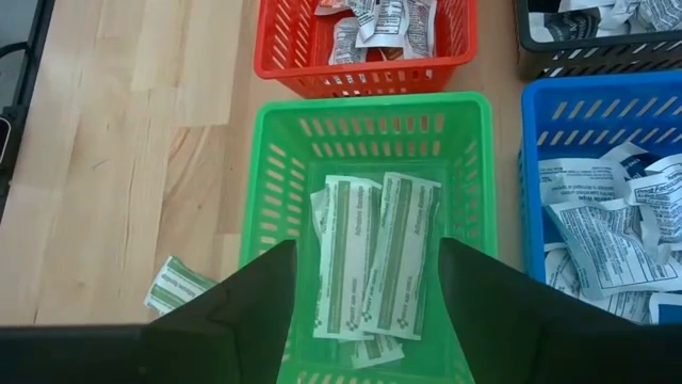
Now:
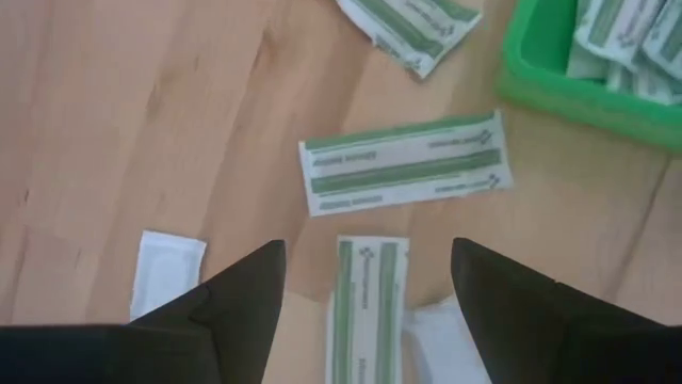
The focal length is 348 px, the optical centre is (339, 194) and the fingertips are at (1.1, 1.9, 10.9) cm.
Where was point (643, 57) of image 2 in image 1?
[368, 332]
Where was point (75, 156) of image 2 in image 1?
out of view
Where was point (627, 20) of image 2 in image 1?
[348, 313]
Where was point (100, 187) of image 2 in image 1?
out of view
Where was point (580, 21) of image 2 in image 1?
[317, 323]
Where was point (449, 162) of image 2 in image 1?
out of view
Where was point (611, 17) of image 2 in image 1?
[337, 313]
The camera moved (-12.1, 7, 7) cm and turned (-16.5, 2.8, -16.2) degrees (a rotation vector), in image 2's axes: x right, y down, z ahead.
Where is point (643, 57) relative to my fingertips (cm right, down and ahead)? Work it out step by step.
Same point in image 1: (368, 332)
Lens distortion: small
Corrected for the turn = (368, 332) rotated by (16.5, -2.8, 16.2) degrees = (326, 226)
Disparity in x = 326 - 643 = -317 px
Pixels from centre = 326 - 339 = -13 px
Depth = (focal length · move right - pixels from centre · move ahead) / disparity = (348 · (-12.1) - (-13) · 7) / (-317) = (-4210.8 - (-91)) / (-317) = -4119.8 / (-317) = 13.0 cm
Right of the camera ≈ 11.5 cm
Down from the camera ≈ -5.2 cm
From the fingertips = (right, down, depth) - fingertips = (11.5, -5.2, 13.0) - (1.1, 1.9, 10.9) = (10.4, -7.1, 2.1) cm
Between the fingers? no
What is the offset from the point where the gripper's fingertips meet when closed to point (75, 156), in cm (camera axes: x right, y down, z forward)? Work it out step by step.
Same point in image 1: out of view, so can't triangulate
Depth by eye ≈ 17.5 cm
Right of the camera ≈ -13.5 cm
Down from the camera ≈ -1.9 cm
From the fingertips = (right, down, depth) - fingertips = (-13.5, -1.9, 17.5) - (1.1, 1.9, 10.9) = (-14.6, -3.8, 6.6) cm
Between the fingers? no
